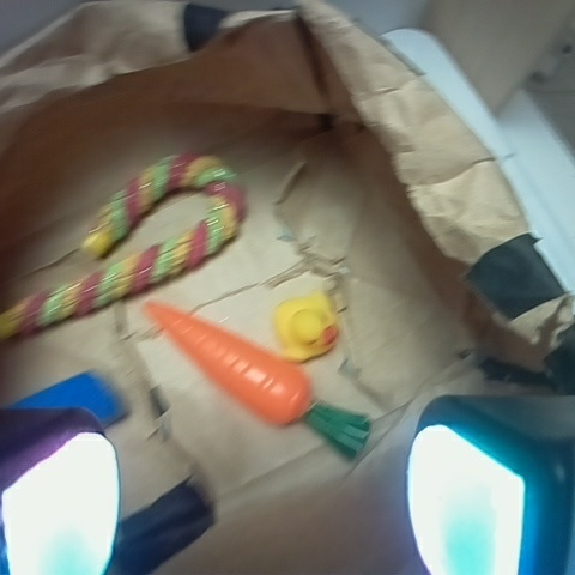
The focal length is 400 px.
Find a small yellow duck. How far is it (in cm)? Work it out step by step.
Location: (306, 320)
Edges: (298, 298), (316, 356)
Size in pixels = √((316 - 298)² + (356 - 298)²) = 61 px
True size ≈ 3.1 cm
Distance = focal length × true size / size in pixels = 400 × 3.1 / 61 = 20.3 cm
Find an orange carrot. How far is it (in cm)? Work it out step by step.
Location: (267, 383)
Edges: (168, 335), (367, 437)
Size in pixels = √((367 - 168)² + (437 - 335)²) = 224 px
True size ≈ 11.2 cm
Distance = focal length × true size / size in pixels = 400 × 11.2 / 224 = 20.0 cm
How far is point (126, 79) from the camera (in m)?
0.17
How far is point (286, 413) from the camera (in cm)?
18.8
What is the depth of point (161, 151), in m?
0.22
